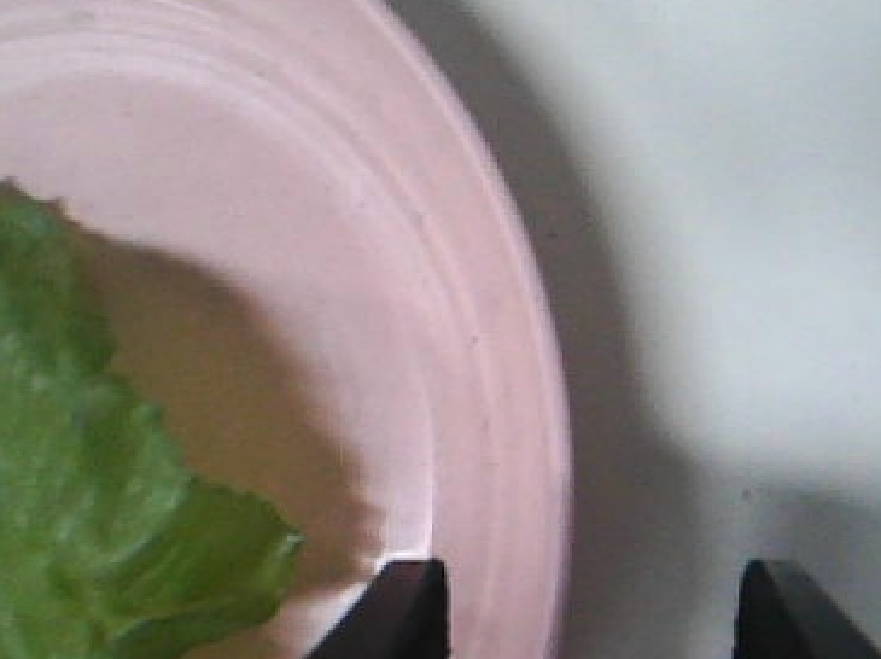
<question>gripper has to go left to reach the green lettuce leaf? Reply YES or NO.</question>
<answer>YES</answer>
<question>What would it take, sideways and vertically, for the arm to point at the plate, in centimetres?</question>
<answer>left 9.0 cm, up 4.8 cm</answer>
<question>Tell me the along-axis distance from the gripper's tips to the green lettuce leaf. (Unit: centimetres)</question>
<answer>5.3 cm</answer>
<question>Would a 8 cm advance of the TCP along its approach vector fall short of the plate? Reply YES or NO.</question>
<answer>YES</answer>
